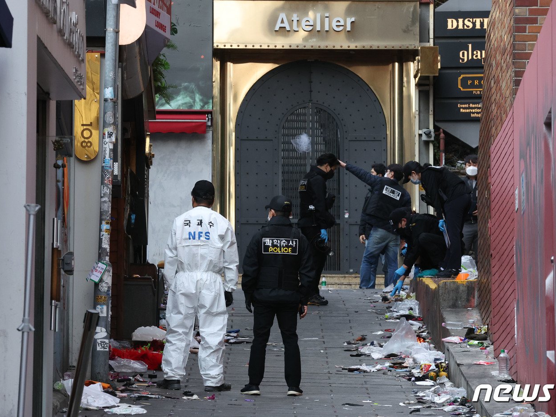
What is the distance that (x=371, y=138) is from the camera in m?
39.0

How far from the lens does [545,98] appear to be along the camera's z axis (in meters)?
13.0

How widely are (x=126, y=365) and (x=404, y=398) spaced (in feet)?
11.4

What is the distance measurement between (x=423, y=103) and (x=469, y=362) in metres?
22.3

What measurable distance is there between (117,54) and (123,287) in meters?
5.49

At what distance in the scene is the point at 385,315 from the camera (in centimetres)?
2571

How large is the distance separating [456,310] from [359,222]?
1759cm

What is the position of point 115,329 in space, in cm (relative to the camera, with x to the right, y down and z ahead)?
(-192, 143, 2192)

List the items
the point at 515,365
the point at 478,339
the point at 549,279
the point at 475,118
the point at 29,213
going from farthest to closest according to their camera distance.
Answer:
the point at 475,118 → the point at 478,339 → the point at 515,365 → the point at 549,279 → the point at 29,213

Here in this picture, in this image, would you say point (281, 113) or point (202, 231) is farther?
point (281, 113)

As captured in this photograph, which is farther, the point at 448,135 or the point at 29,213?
the point at 448,135

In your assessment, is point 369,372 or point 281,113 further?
point 281,113

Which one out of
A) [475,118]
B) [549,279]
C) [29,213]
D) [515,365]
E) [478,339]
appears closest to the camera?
[29,213]

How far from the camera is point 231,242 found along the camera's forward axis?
17706 millimetres

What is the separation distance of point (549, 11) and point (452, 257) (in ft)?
33.9

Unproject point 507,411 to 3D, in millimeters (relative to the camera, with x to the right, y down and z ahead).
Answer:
(1641, 1454, 13286)

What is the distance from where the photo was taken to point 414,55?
3892cm

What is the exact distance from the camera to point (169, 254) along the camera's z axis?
1751cm

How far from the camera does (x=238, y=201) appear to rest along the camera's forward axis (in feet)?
127

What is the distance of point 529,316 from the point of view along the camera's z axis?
1482 centimetres

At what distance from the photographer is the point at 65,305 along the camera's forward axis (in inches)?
699

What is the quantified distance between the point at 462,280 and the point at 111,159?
6059mm

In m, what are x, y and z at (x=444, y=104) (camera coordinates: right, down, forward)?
(3.45, -2.17, 38.57)
